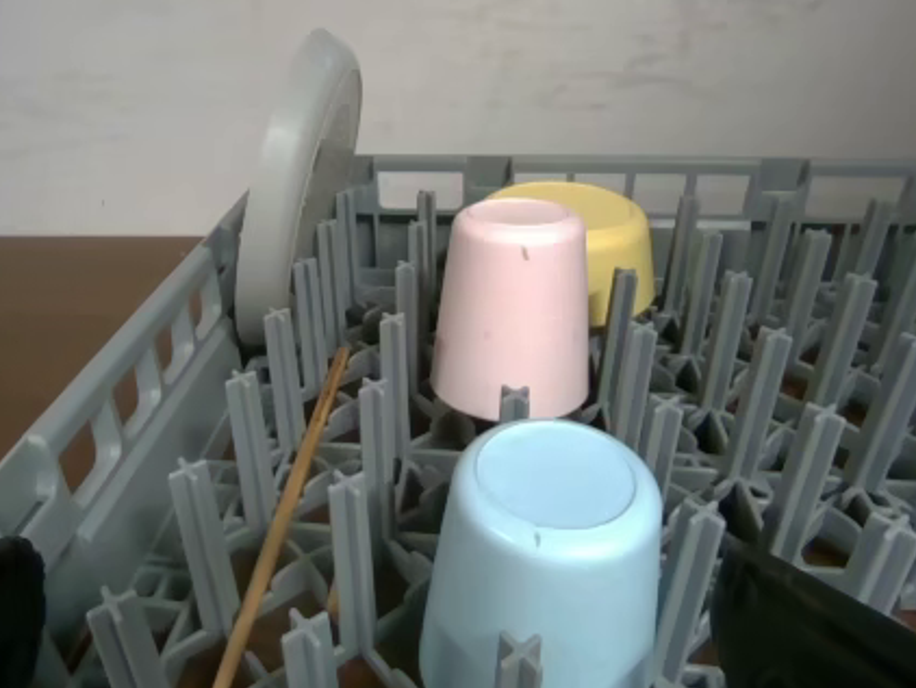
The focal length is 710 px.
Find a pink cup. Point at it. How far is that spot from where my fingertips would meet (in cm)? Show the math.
Where the fingertips would meet: at (372, 578), depth ≈ 9.5 cm
Pink cup: at (513, 311), depth ≈ 29.6 cm
Ahead = object depth − fingertip depth = 29.6 − 9.5 = 20.1 cm
Right of the fingertips ≈ 5.9 cm
Down from the fingertips ≈ -3.8 cm
Total distance = √(ahead² + right² + down²) = √(20.1² + 5.9² + (-3.8)²) = 21.3 cm
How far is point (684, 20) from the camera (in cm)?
51.7
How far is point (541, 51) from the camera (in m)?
0.54
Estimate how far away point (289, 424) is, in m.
0.35
